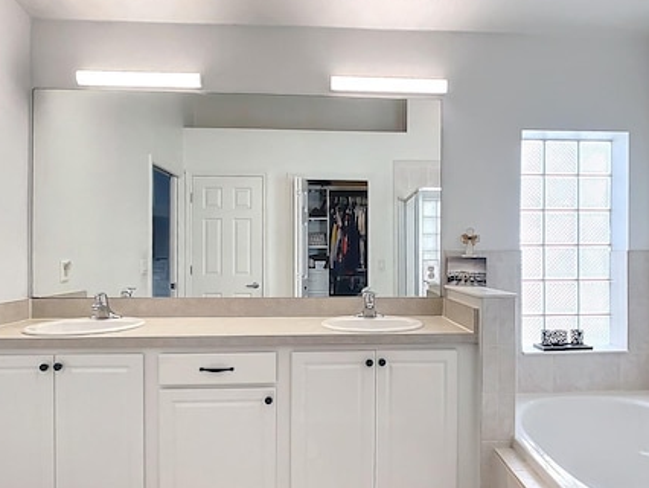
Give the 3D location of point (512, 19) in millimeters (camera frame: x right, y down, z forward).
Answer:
(932, -1108, 2520)

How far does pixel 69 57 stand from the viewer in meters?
2.74

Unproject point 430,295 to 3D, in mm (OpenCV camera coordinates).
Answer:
(561, 269, 2714)

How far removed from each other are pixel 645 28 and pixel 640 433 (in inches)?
80.3

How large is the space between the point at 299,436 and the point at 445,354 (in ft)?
2.23

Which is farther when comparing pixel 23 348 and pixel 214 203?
pixel 214 203

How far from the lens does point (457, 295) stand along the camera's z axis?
2.42m

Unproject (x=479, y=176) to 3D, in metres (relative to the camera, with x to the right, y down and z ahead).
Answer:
(0.82, -0.36, 2.70)

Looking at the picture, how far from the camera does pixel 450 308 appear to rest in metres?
2.52

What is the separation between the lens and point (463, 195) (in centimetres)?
270

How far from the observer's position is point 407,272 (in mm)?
2709

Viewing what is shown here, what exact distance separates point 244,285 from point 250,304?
98mm

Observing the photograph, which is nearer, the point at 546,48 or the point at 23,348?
the point at 23,348

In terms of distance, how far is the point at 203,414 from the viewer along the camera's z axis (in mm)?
2137

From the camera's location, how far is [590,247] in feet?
9.38

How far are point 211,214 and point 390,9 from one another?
4.37 ft

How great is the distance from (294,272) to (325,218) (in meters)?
0.32

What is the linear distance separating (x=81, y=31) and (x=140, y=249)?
3.66ft

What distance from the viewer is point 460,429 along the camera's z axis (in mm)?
2104

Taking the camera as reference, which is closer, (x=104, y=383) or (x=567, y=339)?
(x=104, y=383)

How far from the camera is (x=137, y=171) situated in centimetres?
279
